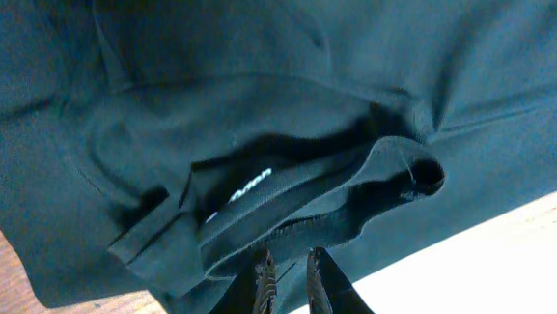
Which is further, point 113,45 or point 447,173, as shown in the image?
point 447,173

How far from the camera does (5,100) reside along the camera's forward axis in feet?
0.599

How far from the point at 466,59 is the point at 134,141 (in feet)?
0.715

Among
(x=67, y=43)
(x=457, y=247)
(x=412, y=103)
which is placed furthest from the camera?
(x=457, y=247)

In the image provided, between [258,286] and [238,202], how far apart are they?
4.58 inches

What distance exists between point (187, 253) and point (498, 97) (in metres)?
0.234

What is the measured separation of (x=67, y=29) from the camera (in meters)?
0.175

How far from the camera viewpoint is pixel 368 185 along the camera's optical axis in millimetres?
211

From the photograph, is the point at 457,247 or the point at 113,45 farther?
the point at 457,247

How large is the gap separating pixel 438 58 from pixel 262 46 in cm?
11.7

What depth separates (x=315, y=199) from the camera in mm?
192

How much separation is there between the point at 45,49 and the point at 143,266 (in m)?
0.135

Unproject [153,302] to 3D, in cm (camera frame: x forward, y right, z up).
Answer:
(21.6, -8.5, -9.9)

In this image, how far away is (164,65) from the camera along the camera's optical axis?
0.183m

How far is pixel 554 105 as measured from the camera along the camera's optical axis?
0.217 meters

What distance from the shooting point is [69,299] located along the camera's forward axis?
0.208 m

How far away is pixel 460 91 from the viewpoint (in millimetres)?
206

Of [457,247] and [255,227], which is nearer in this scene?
[255,227]

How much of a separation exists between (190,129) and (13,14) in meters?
0.111

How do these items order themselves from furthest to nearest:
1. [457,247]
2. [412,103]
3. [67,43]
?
1. [457,247]
2. [412,103]
3. [67,43]

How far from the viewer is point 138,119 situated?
0.182 metres

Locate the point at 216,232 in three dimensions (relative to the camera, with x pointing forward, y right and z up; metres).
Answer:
(0.193, -0.037, -0.046)

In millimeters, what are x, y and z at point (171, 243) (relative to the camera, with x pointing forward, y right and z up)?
(193, -65, -53)
